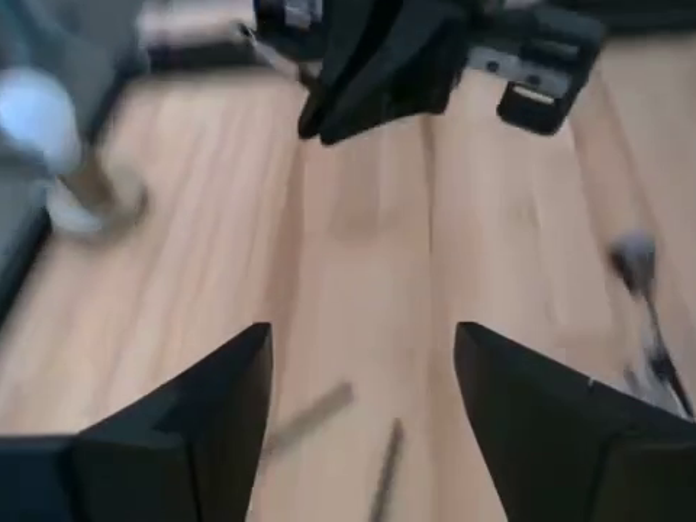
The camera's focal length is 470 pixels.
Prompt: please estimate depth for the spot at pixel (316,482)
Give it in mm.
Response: 313

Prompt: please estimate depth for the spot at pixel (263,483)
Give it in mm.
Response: 316

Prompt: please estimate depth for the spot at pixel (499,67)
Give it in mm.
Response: 218

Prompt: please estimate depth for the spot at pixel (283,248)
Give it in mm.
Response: 424

